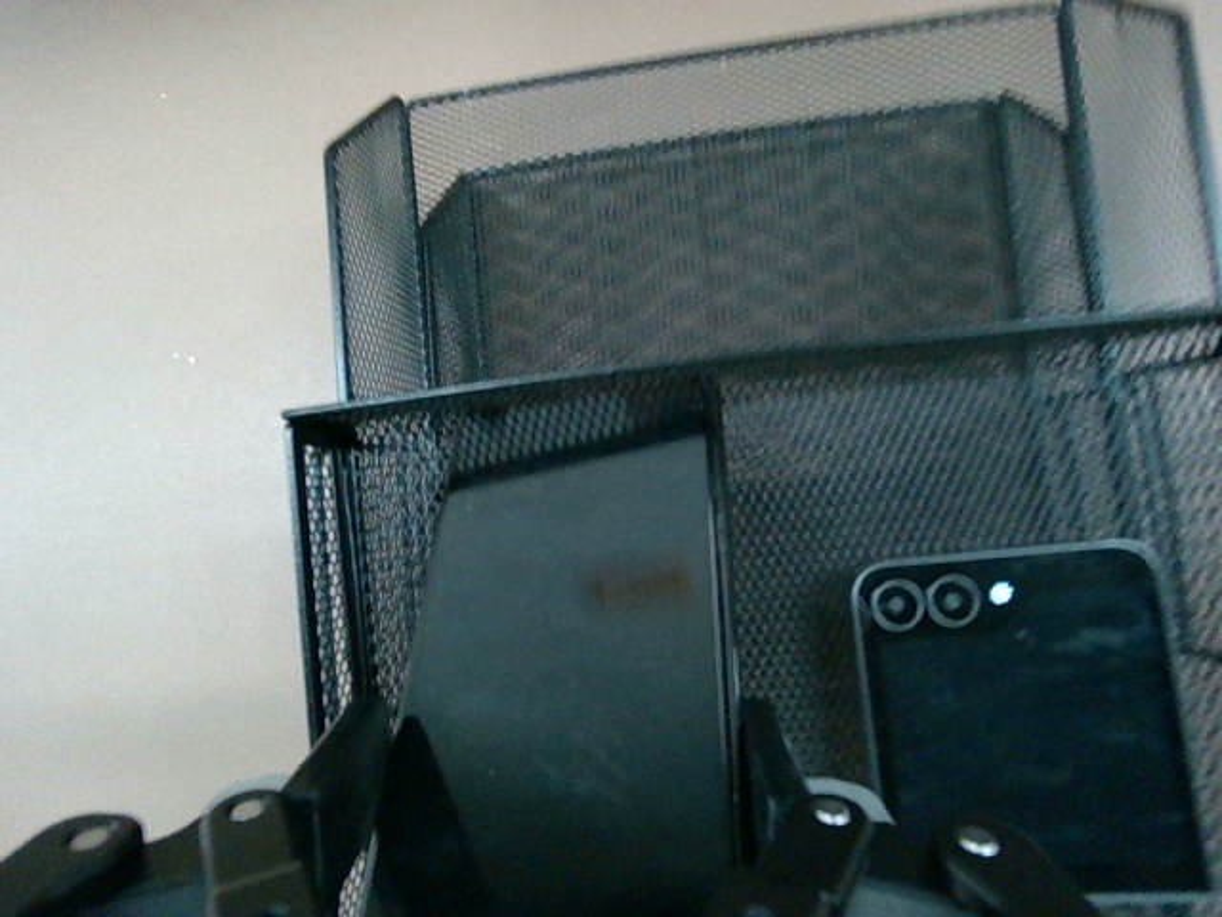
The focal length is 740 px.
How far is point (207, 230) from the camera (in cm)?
37.3
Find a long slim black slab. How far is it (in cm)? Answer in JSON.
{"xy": [575, 652], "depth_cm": 15.0}
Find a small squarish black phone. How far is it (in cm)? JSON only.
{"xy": [1022, 717], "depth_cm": 17.6}
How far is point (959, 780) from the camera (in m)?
0.176
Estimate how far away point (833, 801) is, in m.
0.112
